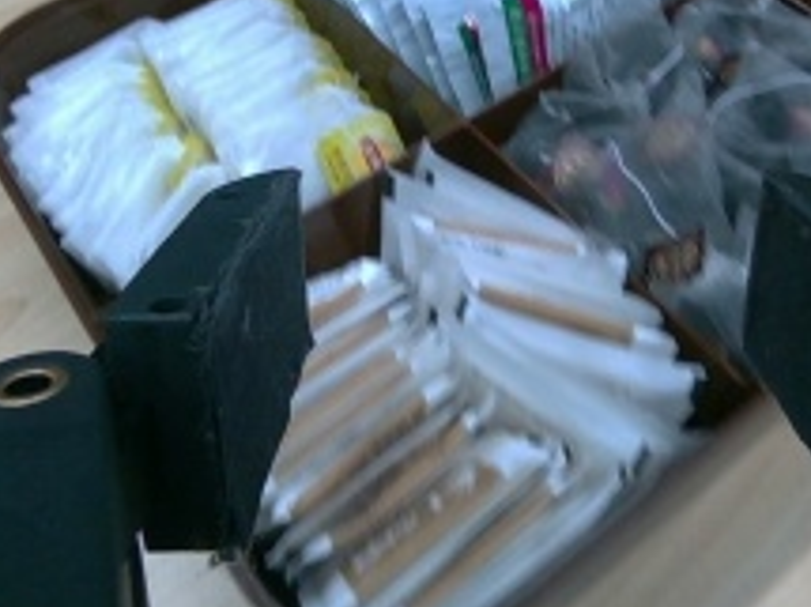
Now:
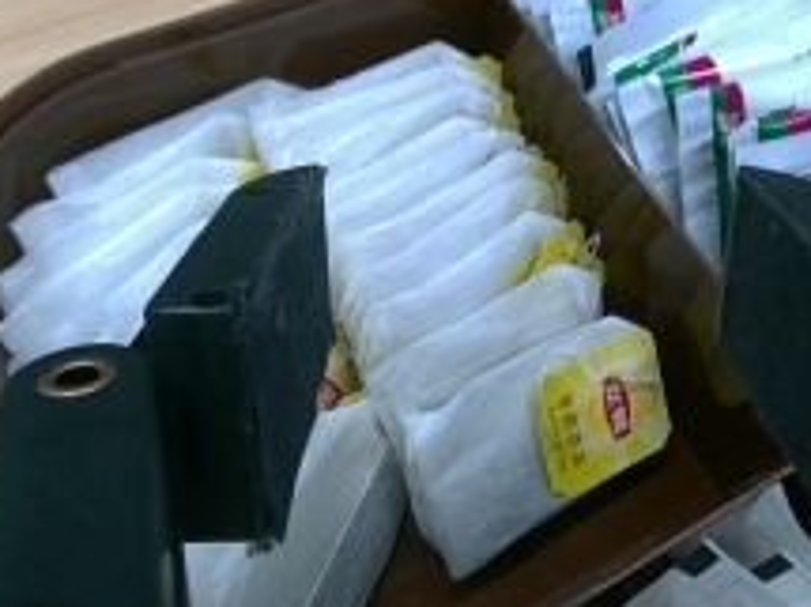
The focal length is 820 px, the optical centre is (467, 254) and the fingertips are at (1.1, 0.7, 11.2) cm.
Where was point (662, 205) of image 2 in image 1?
[389, 48]
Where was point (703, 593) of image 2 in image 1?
[400, 205]
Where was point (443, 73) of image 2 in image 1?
[252, 1]
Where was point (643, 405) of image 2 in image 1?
[390, 154]
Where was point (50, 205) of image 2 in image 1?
[29, 95]
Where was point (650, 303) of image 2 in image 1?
[391, 103]
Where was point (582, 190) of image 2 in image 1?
[348, 52]
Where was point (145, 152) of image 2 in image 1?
[79, 66]
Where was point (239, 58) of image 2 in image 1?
[125, 6]
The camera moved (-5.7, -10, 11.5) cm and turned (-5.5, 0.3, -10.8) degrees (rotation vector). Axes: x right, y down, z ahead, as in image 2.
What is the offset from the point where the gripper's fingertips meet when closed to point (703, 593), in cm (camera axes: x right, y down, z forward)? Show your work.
In image 1: (400, 205)
Lens distortion: small
Corrected for the turn = (400, 205) rotated by (5.5, -0.3, 10.8) degrees = (413, 113)
Parallax in y = 113 - 593 = -480 px
Pixels from centre = 113 - 254 = -141 px
Depth = (focal length × move down - pixels from centre × move ahead) / parallax = (820 × (-10) - (-141) × 11.5) / (-480) = (-8200 - (-1621.5)) / (-480) = -6578.5 / (-480) = 13.7 cm
Right of the camera = (x - centre x) × depth / focal length = (703 - 467) × 13.7 / 820 = 3.9 cm
Down from the camera = (y - centre y) × depth / focal length = (593 - 254) × 13.7 / 820 = 5.7 cm
From the fingertips = (right, down, depth) - fingertips = (3.9, 5.7, 13.7) - (1.1, 0.7, 11.2) = (2.8, 5.0, 2.5) cm
Between the fingers? no
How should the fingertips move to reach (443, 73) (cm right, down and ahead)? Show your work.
In image 1: (252, 1)
Lens distortion: small
Corrected for the turn = (252, 1) rotated by (5.5, -0.3, 10.8) degrees = (300, -126)
Parallax in y = -126 - 73 = -199 px
Pixels from centre = -126 - 254 = -380 px
Depth = (focal length × move down - pixels from centre × move ahead) / parallax = (820 × (-10) - (-380) × 11.5) / (-199) = (-8200 - (-4370)) / (-199) = -3830 / (-199) = 19.2 cm
Right of the camera = (x - centre x) × depth / focal length = (443 - 467) × 19.2 / 820 = -0.6 cm
Down from the camera = (y - centre y) × depth / focal length = (73 - 254) × 19.2 / 820 = -4.2 cm
From the fingertips = (right, down, depth) - fingertips = (-0.6, -4.2, 19.2) - (1.1, 0.7, 11.2) = (-1.7, -4.9, 8.0) cm
Between the fingers? no
